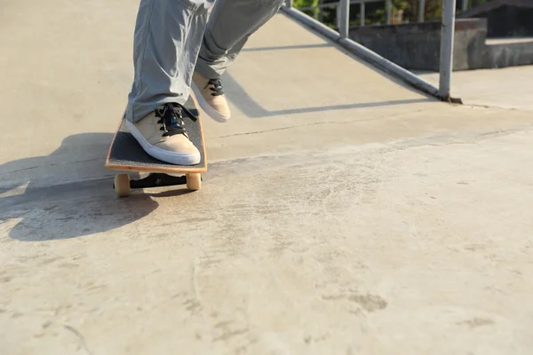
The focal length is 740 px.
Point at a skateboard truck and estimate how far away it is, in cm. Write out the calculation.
Location: (155, 182)
Endpoints: (113, 185), (202, 179)
Apparent size = sqrt((202 - 113)^2 + (185 - 179)^2) = 89 px
Actual size: about 19.7 cm
Depth = focal length * actual size / apparent size = 740 * 19.7 / 89 = 163.8 cm
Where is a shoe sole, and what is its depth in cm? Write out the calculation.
Location: (163, 152)
Endpoints: (126, 126), (196, 163)
Apparent size = sqrt((196 - 126)^2 + (163 - 126)^2) = 79 px
Actual size: about 17.0 cm
Depth = focal length * actual size / apparent size = 740 * 17.0 / 79 = 159.2 cm
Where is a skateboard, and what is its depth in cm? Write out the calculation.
Location: (151, 165)
Endpoints: (107, 168), (204, 148)
Apparent size = sqrt((204 - 107)^2 + (168 - 148)^2) = 99 px
Actual size: about 21.9 cm
Depth = focal length * actual size / apparent size = 740 * 21.9 / 99 = 163.7 cm
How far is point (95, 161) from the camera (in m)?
1.915
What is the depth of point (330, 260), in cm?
127.7
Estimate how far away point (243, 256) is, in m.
1.301
